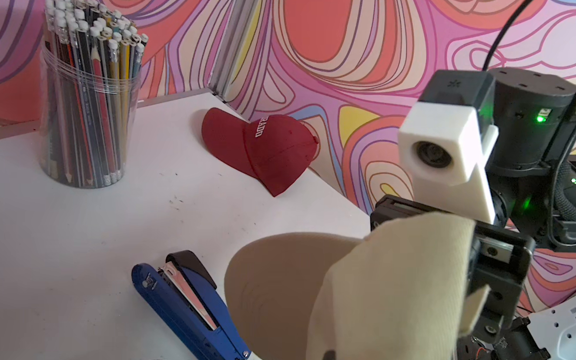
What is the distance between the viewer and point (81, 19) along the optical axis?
0.324 m

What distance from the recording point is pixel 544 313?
0.359m

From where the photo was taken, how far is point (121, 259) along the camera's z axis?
373 mm

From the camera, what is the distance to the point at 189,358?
320 mm

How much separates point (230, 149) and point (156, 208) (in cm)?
18.6

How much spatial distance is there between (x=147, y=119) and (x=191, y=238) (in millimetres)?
258

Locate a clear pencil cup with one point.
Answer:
(87, 95)

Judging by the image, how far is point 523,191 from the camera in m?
0.219

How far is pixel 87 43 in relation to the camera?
32.3cm

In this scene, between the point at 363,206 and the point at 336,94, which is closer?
the point at 336,94

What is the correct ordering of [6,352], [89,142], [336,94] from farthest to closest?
[336,94]
[89,142]
[6,352]

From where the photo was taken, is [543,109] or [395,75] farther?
[395,75]

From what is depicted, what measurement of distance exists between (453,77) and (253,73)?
2.237 ft

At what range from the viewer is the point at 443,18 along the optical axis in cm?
54.4

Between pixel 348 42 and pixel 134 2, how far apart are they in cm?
38.3

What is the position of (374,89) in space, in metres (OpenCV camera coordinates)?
(0.198, -0.187, 0.646)

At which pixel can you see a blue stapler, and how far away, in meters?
(191,309), 0.334 meters

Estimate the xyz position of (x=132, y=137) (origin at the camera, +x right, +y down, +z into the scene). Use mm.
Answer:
(-244, -61, 533)

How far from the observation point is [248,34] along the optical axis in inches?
29.18
